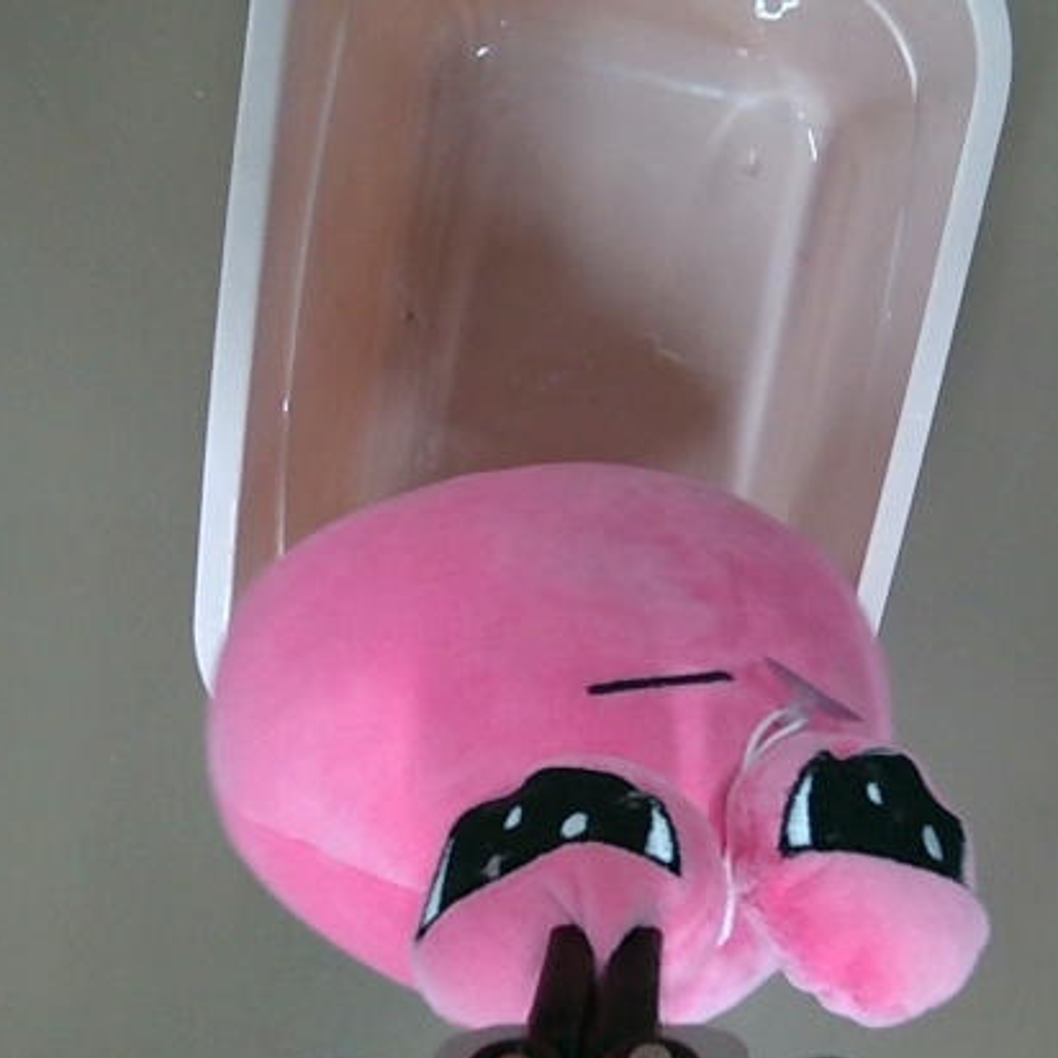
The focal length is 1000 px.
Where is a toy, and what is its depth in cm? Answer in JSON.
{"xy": [530, 699], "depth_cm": 21.3}
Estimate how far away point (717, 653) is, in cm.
21.7
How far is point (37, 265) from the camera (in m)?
0.430
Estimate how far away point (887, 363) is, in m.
0.357
